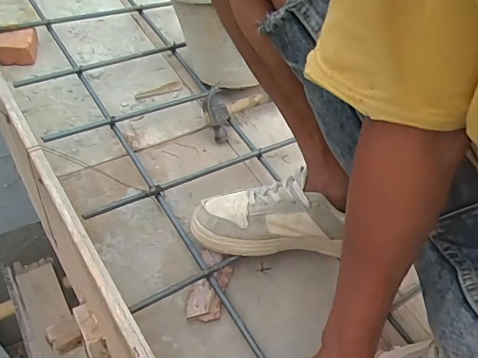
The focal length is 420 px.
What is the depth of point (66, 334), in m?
0.63
